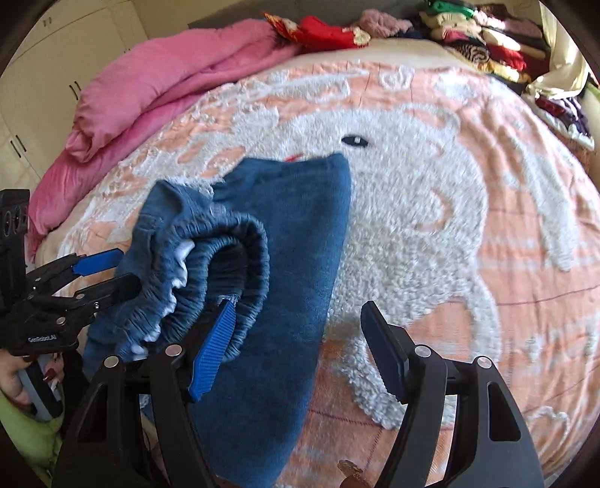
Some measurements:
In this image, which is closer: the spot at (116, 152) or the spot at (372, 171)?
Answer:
the spot at (372, 171)
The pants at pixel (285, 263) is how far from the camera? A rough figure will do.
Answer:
14 cm
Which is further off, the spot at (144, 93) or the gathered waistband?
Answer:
the spot at (144, 93)
